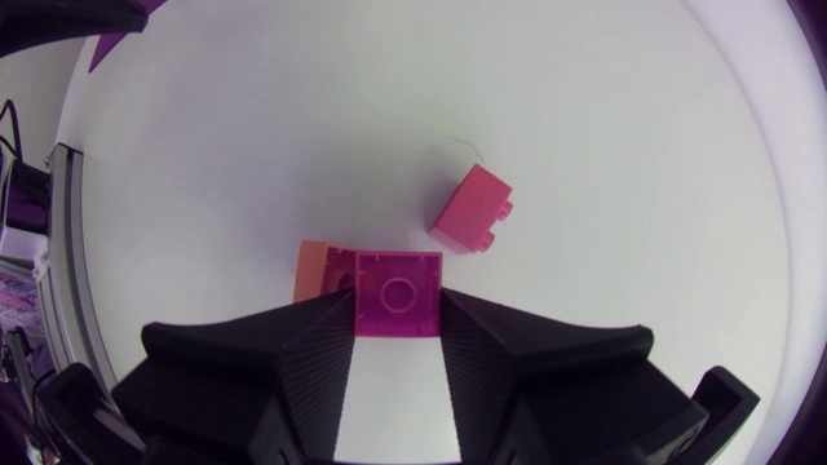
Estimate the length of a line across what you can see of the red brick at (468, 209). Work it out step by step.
Actual size ≈ 2.0 cm
Endpoints: (451, 198), (493, 226)
Apparent size = √((493 - 451)² + (226 - 198)²) = 50 px
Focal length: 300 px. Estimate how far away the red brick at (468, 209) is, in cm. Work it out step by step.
Distance = focal length · actual size / apparent size = 300 · 2.0 / 50 = 12.0 cm
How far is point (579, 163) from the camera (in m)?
0.150
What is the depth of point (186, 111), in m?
0.156
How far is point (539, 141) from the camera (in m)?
0.152
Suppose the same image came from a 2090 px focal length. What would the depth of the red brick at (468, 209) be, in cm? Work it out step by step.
Distance = focal length · actual size / apparent size = 2090 · 2.0 / 50 = 83.6 cm
